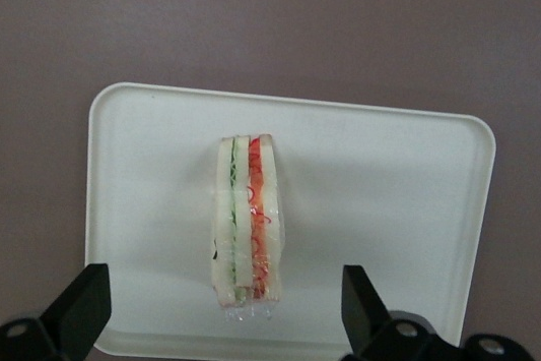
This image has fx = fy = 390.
Operator: Locate a sandwich and estimate the distance from the camera (metres).
Robot: (x=248, y=218), 0.308m
Operator: left/right distance from the fingertips to the tray located at (x=387, y=199)
Measure in metres. Leave out the unit. Count left as positive.
Robot: -0.137
